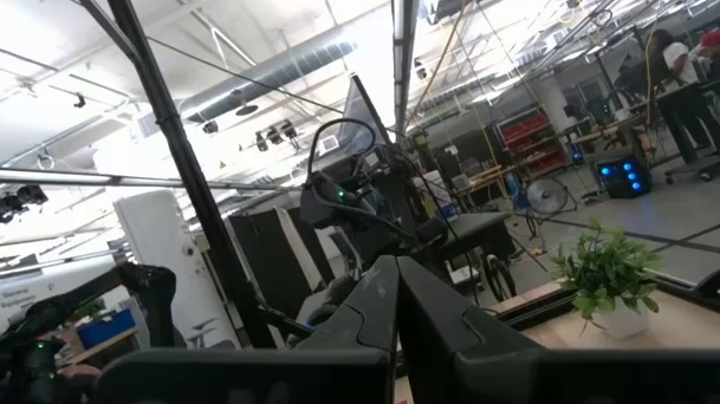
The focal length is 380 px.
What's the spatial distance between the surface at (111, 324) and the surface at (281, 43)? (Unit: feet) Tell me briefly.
Roughly 9.4 feet.

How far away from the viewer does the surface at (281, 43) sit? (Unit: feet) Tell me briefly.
Around 11.8 feet.

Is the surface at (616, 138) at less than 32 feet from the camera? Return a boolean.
true

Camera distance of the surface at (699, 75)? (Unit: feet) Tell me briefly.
About 11.6 feet from the camera.

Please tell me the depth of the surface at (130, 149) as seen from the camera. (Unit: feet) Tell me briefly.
Looks like 12.5 feet.

